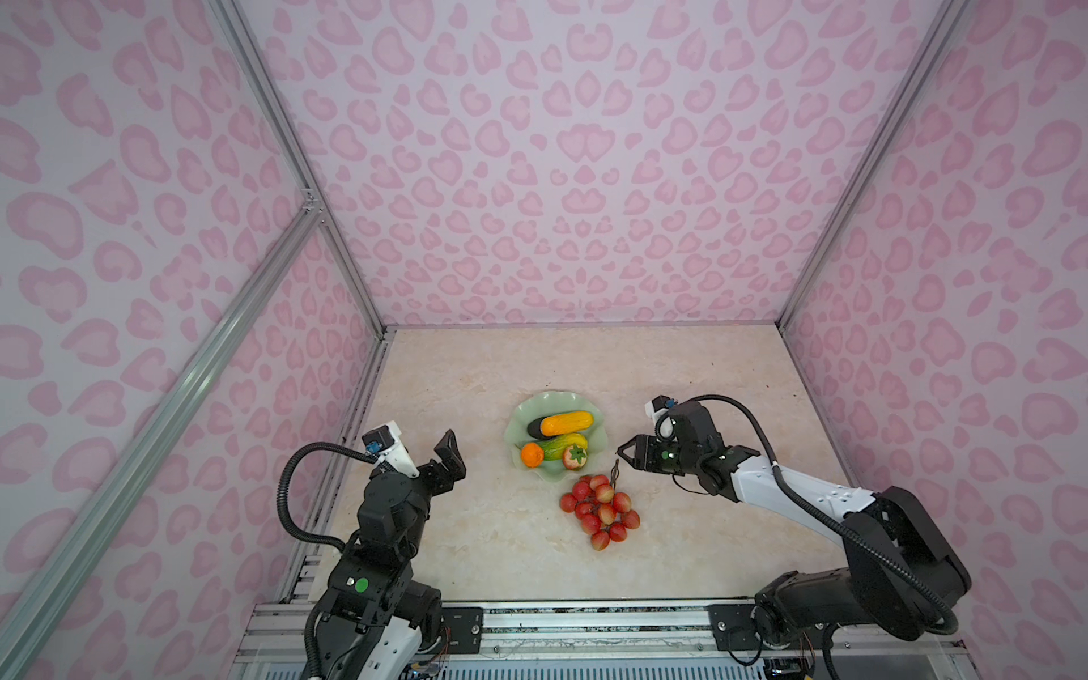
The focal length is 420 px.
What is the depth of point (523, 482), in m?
0.929
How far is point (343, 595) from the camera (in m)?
0.500
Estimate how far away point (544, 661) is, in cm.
72.2
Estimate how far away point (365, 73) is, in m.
0.790
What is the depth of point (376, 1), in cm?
71.7
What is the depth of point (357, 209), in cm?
98.9
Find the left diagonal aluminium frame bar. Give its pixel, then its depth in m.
(309, 215), 0.904 m
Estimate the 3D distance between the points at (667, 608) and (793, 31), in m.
1.061
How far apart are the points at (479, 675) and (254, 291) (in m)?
0.765
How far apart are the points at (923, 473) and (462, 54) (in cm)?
117.9
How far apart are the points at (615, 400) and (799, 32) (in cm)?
80.7
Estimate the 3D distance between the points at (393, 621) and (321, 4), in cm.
100.4
